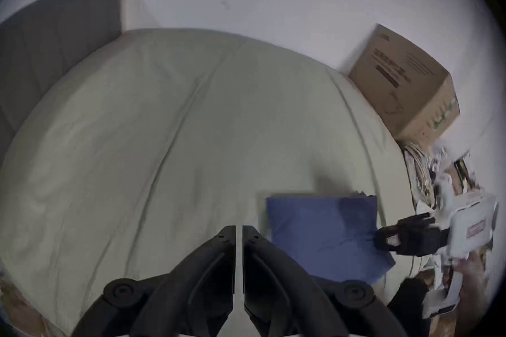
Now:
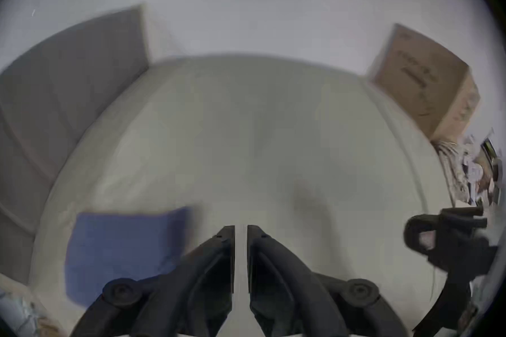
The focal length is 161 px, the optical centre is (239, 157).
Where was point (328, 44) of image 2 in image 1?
[303, 32]
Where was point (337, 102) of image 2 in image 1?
[295, 81]
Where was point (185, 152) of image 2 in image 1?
[125, 104]
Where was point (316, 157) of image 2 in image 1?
[252, 120]
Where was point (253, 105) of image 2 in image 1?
[203, 70]
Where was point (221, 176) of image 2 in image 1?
[148, 125]
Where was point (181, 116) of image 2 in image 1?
[132, 75]
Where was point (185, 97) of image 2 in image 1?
[142, 60]
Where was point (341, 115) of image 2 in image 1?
[296, 92]
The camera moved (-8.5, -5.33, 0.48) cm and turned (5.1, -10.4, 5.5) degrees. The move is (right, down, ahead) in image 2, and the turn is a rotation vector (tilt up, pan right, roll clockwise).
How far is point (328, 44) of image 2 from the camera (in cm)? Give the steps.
In image 1: (303, 32)
Lens distortion: too large to triangulate
Depth by eye ~ 68.3 cm
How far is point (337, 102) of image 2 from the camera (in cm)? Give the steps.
In image 1: (295, 81)
Lens distortion: too large to triangulate
Depth by eye ~ 50.0 cm
